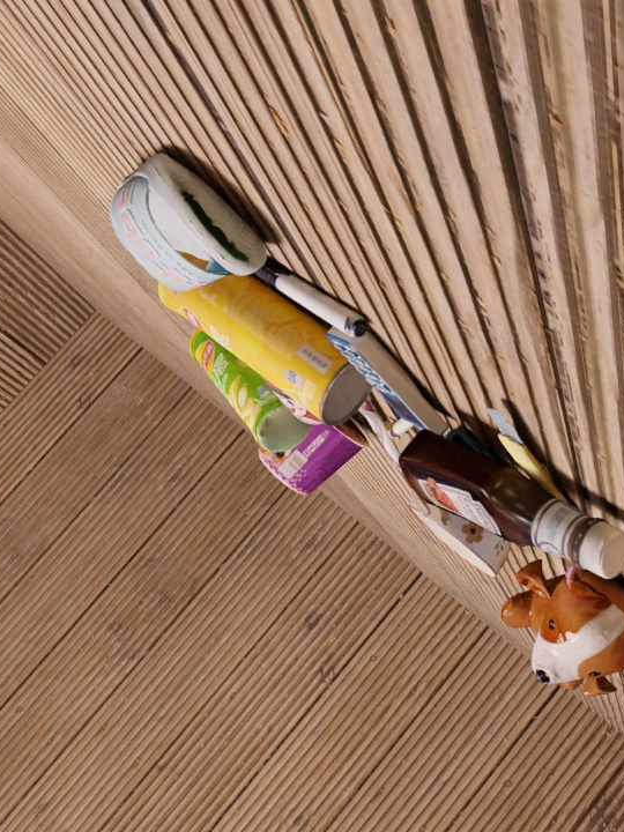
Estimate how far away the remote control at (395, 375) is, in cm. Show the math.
Edge pixels: (341, 332), (434, 432)
Physical size across the line of sight ≈ 11.1 cm
Size in the image = √((434 - 341)² + (432 - 332)²) = 137 px
Focal length ≈ 1060 px
Depth = focal length · physical size / size in the image = 1060 · 11.1 / 137 = 85.9 cm
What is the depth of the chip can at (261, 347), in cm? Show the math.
Edge pixels: (163, 285), (339, 424)
Physical size across the line of sight ≈ 20.0 cm
Size in the image = √((339 - 163)² + (424 - 285)²) = 224 px
Depth = focal length · physical size / size in the image = 1060 · 20.0 / 224 = 94.6 cm
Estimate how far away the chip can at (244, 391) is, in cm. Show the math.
Edge pixels: (189, 339), (300, 443)
Physical size across the line of sight ≈ 17.9 cm
Size in the image = √((300 - 189)² + (443 - 339)²) = 152 px
Depth = focal length · physical size / size in the image = 1060 · 17.9 / 152 = 124.8 cm
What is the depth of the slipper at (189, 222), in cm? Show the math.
Edge pixels: (143, 162), (254, 273)
Physical size across the line of sight ≈ 12.6 cm
Size in the image = √((254 - 143)² + (273 - 162)²) = 157 px
Depth = focal length · physical size / size in the image = 1060 · 12.6 / 157 = 85.1 cm
